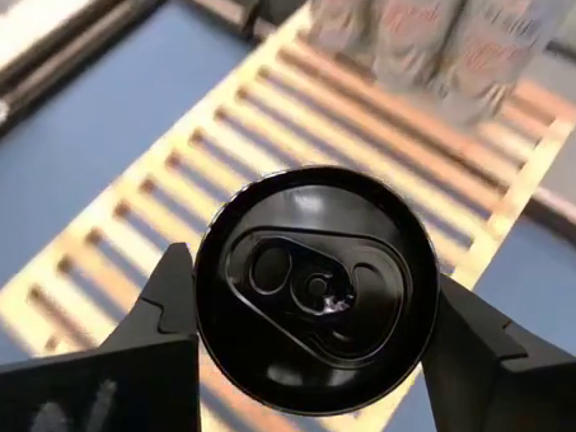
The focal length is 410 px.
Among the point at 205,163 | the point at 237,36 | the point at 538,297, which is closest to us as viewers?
the point at 205,163

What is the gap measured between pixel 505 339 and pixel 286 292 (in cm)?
4.7

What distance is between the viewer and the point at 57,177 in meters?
0.507

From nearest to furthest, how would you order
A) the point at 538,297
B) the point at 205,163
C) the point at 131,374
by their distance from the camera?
1. the point at 131,374
2. the point at 205,163
3. the point at 538,297

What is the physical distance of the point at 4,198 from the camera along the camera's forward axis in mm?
496

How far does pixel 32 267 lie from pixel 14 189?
0.267m

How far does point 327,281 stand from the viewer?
0.098m

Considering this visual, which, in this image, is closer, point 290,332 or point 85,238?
point 290,332

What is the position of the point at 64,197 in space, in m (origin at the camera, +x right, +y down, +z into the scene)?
(-0.267, -0.022, 0.496)

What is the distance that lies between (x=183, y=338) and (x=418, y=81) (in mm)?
313

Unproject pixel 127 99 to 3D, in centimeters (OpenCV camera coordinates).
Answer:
(-21.3, -15.5, 55.2)

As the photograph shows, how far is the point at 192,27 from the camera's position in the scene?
604mm

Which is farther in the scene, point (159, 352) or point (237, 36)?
point (237, 36)

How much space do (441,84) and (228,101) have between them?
0.171 metres

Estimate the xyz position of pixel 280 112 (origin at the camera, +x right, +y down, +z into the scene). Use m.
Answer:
(-0.006, -0.085, 0.339)

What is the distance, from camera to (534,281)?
0.443 meters

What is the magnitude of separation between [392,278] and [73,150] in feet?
1.721

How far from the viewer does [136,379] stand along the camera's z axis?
0.056 m

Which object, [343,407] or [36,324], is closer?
[343,407]

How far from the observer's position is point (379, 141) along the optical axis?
0.323 m

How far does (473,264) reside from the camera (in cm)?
27.8

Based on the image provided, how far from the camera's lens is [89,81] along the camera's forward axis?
56.5cm

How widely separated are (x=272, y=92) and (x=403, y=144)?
117 millimetres
